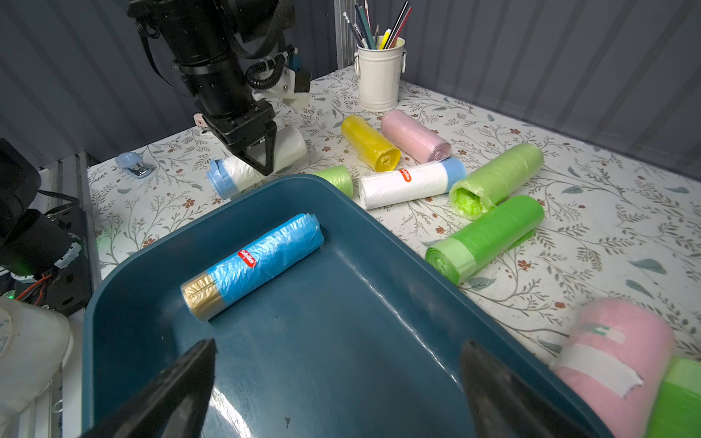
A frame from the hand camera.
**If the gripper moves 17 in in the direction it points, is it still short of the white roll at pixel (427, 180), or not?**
no

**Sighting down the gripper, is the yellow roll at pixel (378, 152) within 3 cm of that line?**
no

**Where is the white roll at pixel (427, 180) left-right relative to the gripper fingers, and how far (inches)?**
right by 4.6 in

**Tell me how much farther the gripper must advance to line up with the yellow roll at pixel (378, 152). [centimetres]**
32.5 cm

